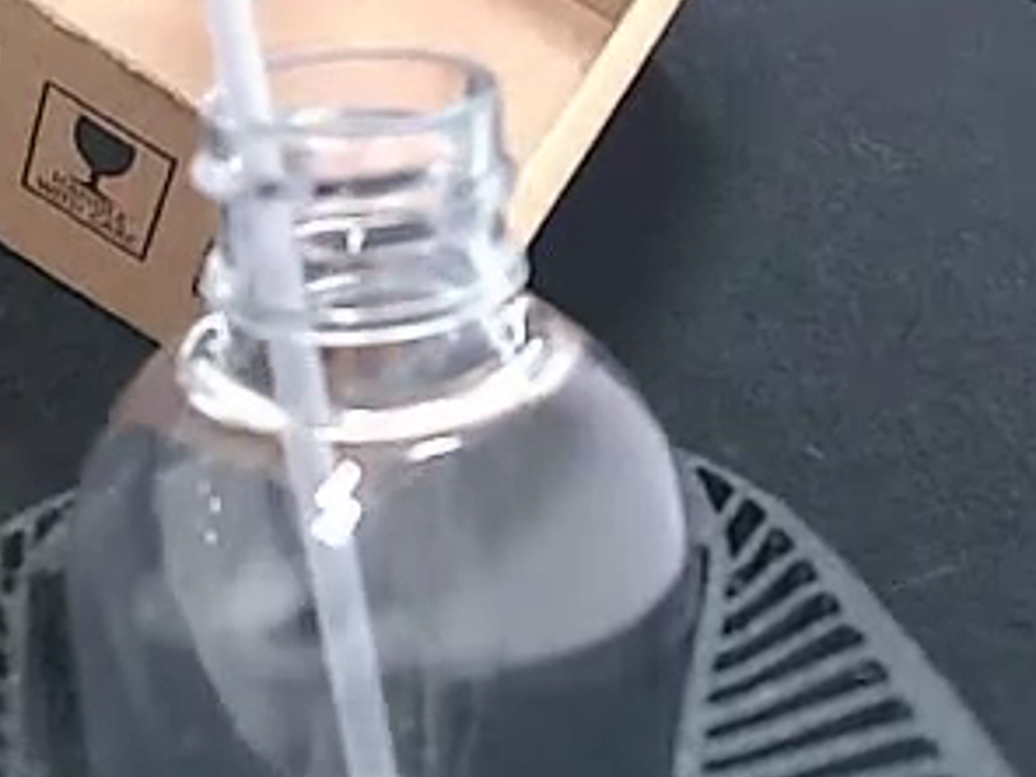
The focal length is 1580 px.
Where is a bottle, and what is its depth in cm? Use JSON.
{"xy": [523, 533], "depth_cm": 9.5}
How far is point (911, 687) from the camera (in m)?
0.10
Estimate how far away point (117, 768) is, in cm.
10.1
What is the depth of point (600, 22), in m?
0.34
